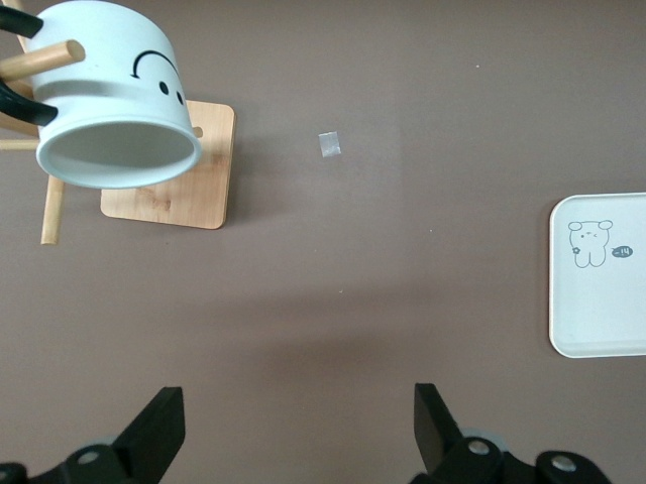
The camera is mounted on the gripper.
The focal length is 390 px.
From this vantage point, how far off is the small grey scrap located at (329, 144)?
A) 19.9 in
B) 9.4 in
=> A) 19.9 in
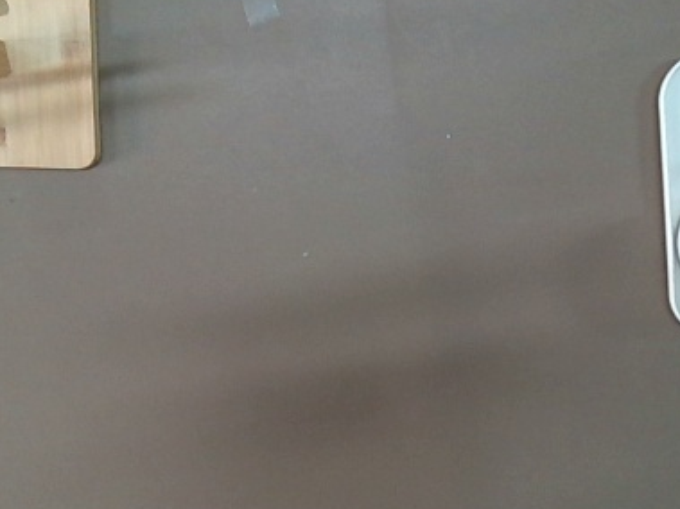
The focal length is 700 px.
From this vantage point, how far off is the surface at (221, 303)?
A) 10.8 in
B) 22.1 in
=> B) 22.1 in
